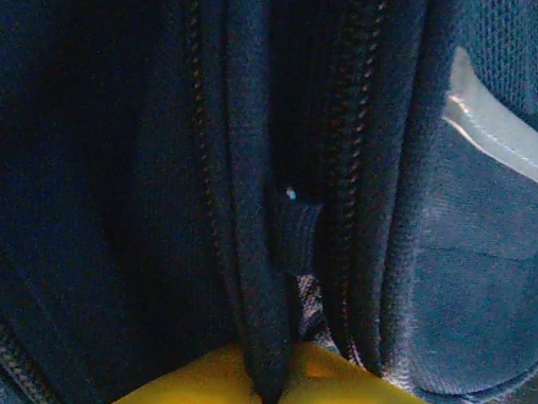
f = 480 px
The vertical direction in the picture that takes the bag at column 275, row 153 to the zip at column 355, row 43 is up.
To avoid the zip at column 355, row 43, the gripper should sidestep left.
